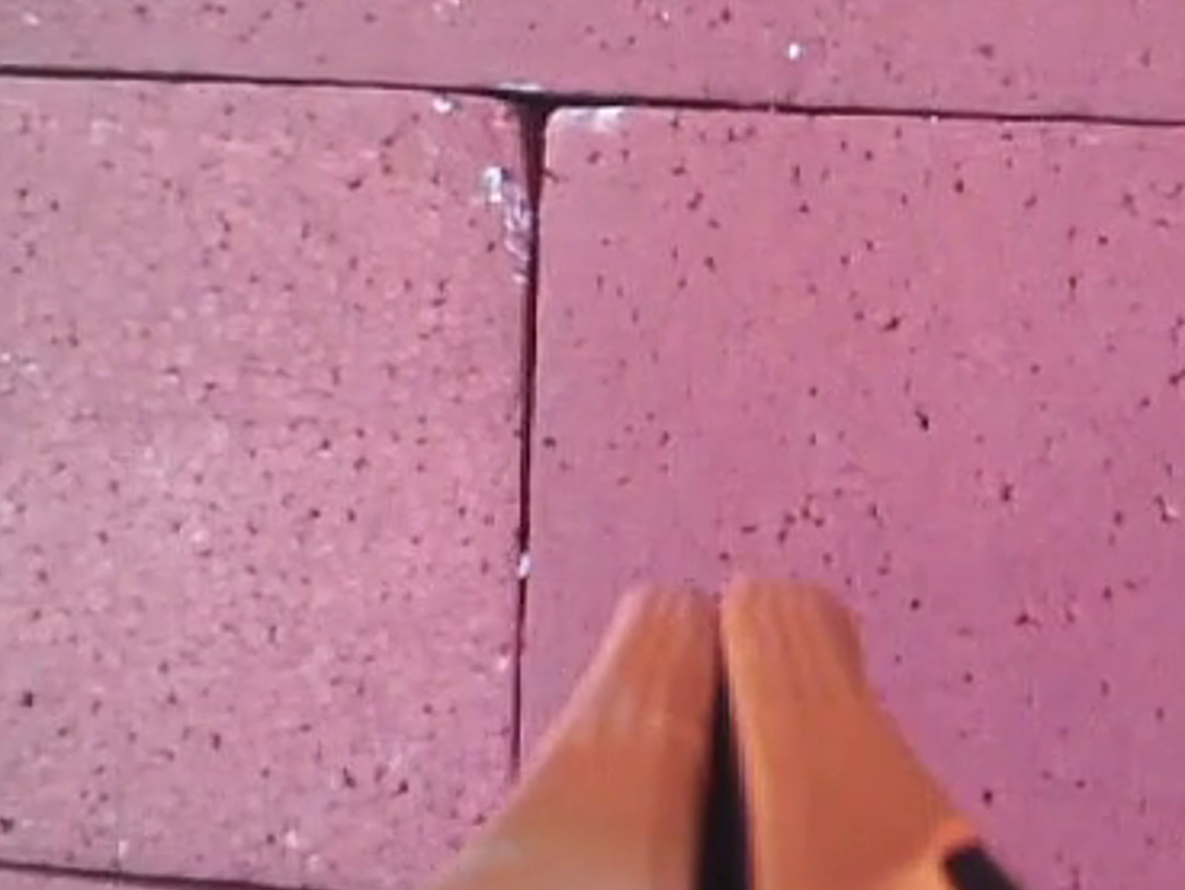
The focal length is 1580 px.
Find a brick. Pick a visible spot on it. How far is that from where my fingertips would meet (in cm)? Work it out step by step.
Where the fingertips would meet: pixel (726, 701), depth ≈ 12.0 cm
Brick: pixel (114, 387), depth ≈ 24.1 cm
Forward = object depth − fingertip depth = 24.1 − 12.0 = 12.1 cm
Right of the fingertips ≈ -9.3 cm
Down from the fingertips ≈ -1.6 cm
Straight-line distance = √(forward² + right² + down²) = √(12.1² + (-9.3)² + (-1.6)²) = 15.3 cm
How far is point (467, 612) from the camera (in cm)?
23.3
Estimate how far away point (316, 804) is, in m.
0.24
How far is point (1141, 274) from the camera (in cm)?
21.5
